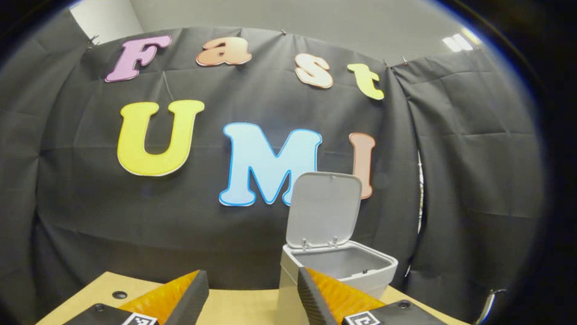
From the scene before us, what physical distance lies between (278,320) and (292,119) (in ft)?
2.687

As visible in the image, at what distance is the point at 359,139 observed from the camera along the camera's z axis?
905 millimetres

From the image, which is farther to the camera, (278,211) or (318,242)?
(278,211)

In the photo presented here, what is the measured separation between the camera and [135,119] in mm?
576

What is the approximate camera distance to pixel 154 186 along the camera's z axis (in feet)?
1.892

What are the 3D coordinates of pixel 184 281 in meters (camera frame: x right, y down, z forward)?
(-0.069, 0.093, 0.097)

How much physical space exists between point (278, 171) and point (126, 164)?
583 mm

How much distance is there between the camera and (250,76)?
78.8 centimetres

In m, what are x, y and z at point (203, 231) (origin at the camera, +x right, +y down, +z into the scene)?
(-0.305, 0.280, 0.616)

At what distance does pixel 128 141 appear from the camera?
1.816ft

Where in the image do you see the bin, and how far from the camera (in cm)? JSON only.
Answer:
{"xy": [334, 272], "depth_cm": 47.1}

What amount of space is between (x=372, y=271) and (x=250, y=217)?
19.35 inches

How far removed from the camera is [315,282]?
113mm

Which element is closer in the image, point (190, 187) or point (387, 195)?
point (190, 187)

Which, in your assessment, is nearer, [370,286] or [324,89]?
[370,286]

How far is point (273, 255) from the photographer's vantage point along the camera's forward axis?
687mm

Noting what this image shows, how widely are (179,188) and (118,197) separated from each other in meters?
0.259

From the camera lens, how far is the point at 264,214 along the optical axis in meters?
0.700
